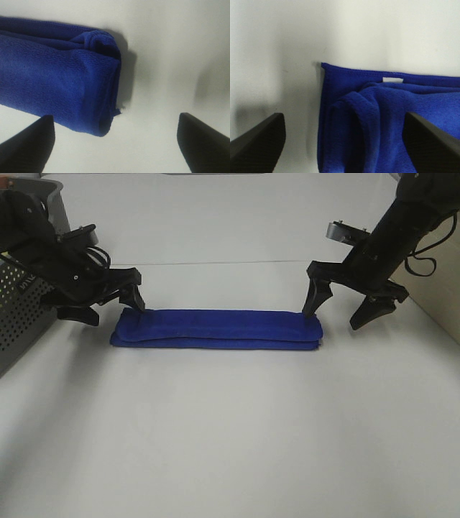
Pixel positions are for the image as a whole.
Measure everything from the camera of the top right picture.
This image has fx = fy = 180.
**Is the small white tag seen at (392, 79) left or right of the gripper, and by how much?**
right by 0.050 metres

**what's the side-to-side gap from the fingers to the towel seen at (373, 119)**
right by 0.022 metres

**How far ahead of the fingertips, along the approach axis, is the towel seen at (373, 119)?**
0.008 metres

**Vertical offset of the small white tag seen at (392, 79) w.r.t. gripper axis, tool frame.**
up by 0.008 metres

**How far is the small white tag seen at (392, 79) beyond where the jaws currently end, along the gripper axis?**
0.065 metres

